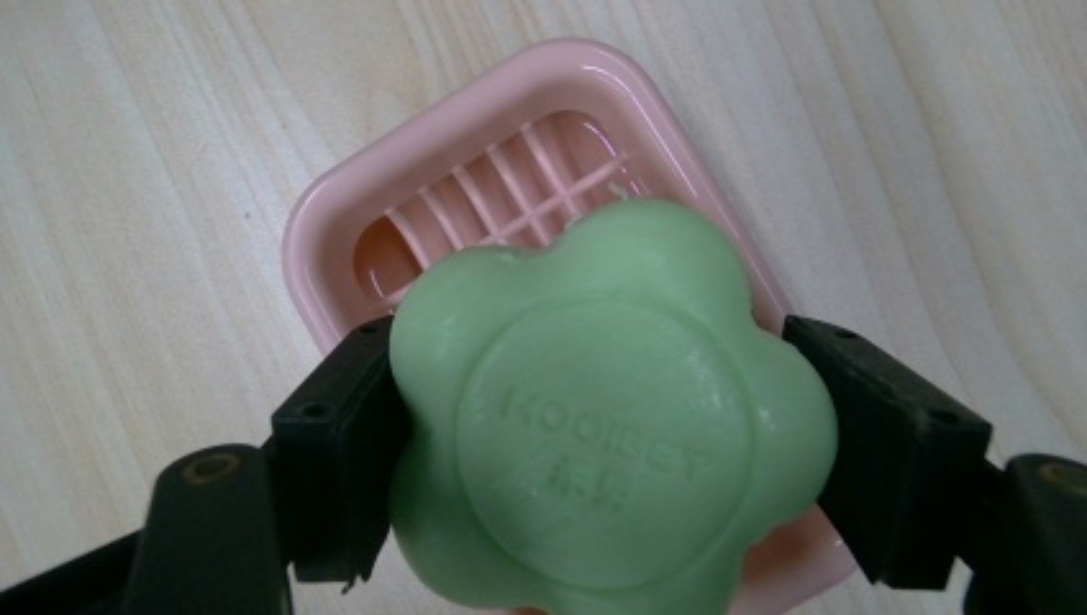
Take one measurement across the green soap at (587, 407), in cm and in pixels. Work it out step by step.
Actual span ≈ 5.5 cm
Edges: (408, 407), (829, 407)
Span in pixels = 829 - 408 = 421 px
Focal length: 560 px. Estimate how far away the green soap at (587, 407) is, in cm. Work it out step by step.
Distance from the camera = focal length × actual span / span in pixels = 560 × 5.5 / 421 = 7.3 cm
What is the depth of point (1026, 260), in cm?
13.4
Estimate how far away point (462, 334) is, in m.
0.070
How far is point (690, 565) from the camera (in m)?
0.068
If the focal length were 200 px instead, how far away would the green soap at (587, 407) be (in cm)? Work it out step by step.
Distance from the camera = focal length × actual span / span in pixels = 200 × 5.5 / 421 = 2.6 cm
